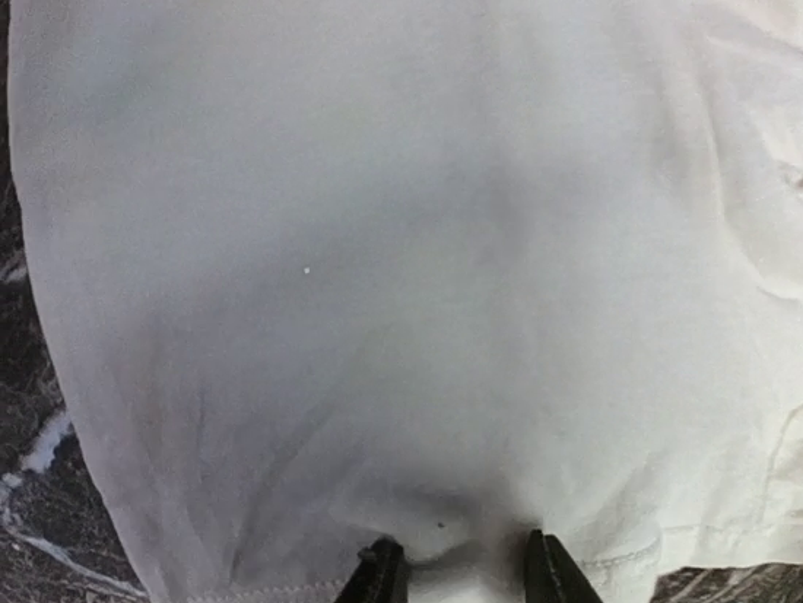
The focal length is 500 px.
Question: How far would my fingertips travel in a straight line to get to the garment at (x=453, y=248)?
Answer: Roughly 6.3 cm

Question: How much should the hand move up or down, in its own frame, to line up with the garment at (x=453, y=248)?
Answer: 6.2 cm up

